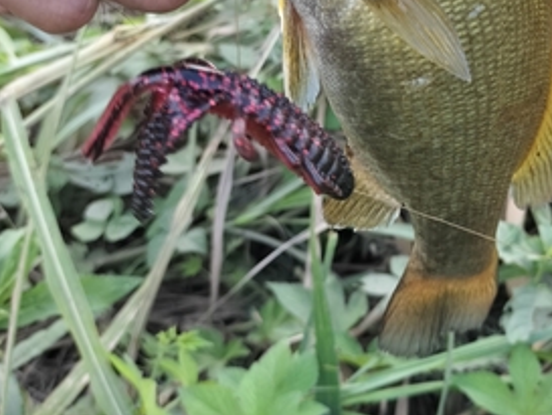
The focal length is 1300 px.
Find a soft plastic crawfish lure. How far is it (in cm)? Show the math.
Pixel: (231, 104)
Edges: (106, 110), (342, 148)
Size in the image = sqrt((342 - 106)**2 + (148 - 110)**2) = 239 px
Physical size ~ 7.0 cm
Distance = focal length * physical size / size in the image = 1300 * 7.0 / 239 = 38.1 cm
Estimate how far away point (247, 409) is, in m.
0.480
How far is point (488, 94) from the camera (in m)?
0.444
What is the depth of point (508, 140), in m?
0.462
